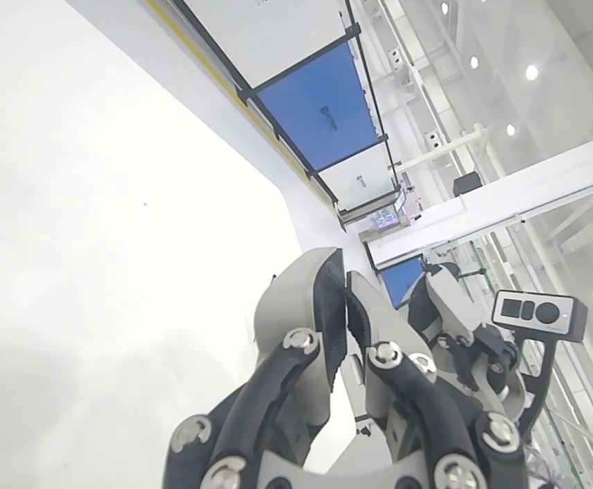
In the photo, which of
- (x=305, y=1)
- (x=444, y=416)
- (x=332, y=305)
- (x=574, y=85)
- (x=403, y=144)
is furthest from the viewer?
(x=403, y=144)

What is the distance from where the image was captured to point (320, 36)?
5.747 ft

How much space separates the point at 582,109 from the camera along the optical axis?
2.91 meters

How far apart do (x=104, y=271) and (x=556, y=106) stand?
180.10 inches

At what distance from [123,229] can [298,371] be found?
274 mm

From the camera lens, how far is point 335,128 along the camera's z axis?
2.29 m

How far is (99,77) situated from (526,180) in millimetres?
3662

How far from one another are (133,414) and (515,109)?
5022 millimetres

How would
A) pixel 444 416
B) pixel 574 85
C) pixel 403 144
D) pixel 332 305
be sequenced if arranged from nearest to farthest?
1. pixel 444 416
2. pixel 332 305
3. pixel 574 85
4. pixel 403 144

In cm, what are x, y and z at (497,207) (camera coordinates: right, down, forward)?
(217.1, -38.8, 301.4)

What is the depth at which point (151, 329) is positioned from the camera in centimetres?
29.0

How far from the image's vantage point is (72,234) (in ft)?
0.87

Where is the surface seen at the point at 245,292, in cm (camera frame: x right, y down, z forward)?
(-6.5, 6.9, 43.7)

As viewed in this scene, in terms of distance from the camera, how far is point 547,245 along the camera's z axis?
3769 mm

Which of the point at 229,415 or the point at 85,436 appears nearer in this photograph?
the point at 229,415

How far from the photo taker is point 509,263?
4043 mm

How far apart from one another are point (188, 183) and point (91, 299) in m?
0.20

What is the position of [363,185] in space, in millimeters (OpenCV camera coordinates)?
(685, -563, 2955)

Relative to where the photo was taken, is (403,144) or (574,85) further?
(403,144)

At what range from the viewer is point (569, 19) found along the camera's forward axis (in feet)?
9.71

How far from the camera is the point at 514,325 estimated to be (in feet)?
0.77

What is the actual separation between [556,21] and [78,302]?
4.67 metres

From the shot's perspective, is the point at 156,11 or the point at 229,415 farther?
the point at 156,11
